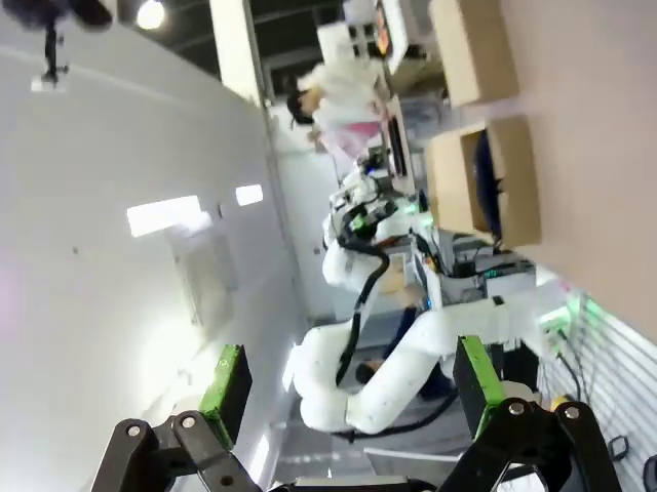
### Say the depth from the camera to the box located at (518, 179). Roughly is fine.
62 centimetres

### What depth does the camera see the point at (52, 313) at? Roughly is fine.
136 centimetres

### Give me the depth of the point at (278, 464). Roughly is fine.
346 centimetres

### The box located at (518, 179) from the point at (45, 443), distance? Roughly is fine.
188 centimetres

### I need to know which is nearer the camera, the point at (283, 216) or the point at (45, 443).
the point at (45, 443)

